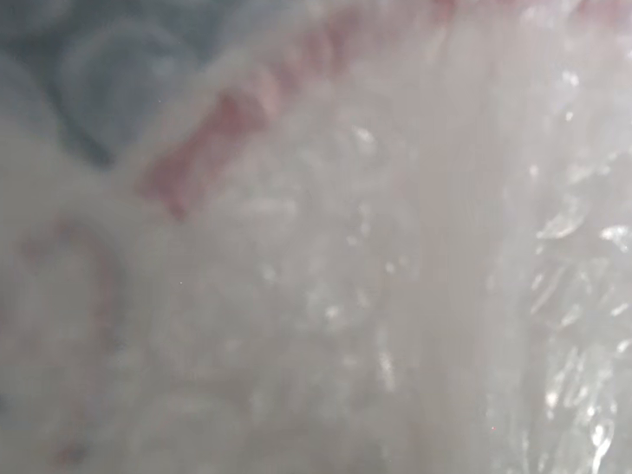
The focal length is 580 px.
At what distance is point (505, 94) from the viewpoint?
0.073 m

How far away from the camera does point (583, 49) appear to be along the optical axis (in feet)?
0.240

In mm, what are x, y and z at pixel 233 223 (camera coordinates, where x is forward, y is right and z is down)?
(72, -8, -1)

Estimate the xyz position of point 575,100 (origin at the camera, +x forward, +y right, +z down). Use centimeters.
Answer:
(7.4, 3.5, -1.8)

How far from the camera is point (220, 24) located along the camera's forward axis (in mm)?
69

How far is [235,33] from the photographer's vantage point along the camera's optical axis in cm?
6.9

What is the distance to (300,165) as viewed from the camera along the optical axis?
0.072 metres

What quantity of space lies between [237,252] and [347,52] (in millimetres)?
25

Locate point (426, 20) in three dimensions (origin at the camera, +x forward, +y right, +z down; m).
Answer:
(0.071, 0.013, -0.024)

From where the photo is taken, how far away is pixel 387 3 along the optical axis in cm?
7.0

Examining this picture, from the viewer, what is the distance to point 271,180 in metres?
0.072

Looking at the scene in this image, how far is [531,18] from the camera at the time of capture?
0.235ft

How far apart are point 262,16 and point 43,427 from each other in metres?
0.046

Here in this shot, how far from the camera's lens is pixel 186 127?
7.0 cm
